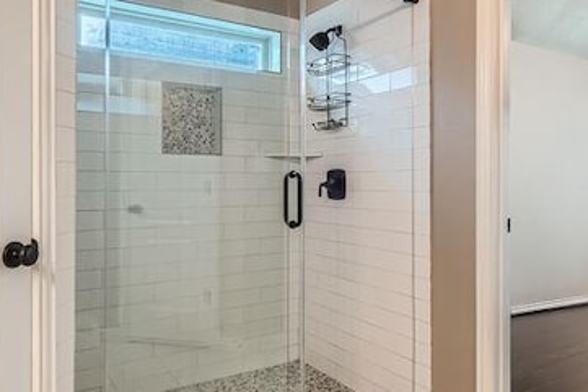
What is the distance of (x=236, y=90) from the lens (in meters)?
2.71

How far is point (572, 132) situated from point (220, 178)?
3.60 m

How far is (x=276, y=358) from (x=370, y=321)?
544 millimetres

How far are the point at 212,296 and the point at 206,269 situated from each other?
158mm

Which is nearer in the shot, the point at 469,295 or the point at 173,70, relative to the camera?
the point at 469,295

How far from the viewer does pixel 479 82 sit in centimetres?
200

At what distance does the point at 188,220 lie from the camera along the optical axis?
265 cm

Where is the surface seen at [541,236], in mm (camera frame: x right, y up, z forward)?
(2249, -368, 4302)

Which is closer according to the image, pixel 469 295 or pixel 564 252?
pixel 469 295

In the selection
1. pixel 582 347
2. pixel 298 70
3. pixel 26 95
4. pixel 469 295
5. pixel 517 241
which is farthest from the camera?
pixel 517 241

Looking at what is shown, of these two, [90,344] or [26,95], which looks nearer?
[26,95]

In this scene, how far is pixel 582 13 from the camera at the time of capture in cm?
393

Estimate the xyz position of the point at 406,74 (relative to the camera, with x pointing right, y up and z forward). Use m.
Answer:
(0.57, 0.61, 2.41)

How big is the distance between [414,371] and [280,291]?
2.61 ft

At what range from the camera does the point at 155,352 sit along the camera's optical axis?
252 centimetres

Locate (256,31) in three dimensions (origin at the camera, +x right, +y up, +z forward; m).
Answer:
(-0.20, 0.91, 2.70)

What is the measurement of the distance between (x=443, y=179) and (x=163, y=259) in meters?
1.47

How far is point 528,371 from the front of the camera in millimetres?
2922

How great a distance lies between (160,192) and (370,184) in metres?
1.10

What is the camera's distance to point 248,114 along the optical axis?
8.84 ft

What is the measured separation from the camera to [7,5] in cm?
118

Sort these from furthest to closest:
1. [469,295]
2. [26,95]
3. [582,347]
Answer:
1. [582,347]
2. [469,295]
3. [26,95]

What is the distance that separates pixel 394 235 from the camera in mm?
2490
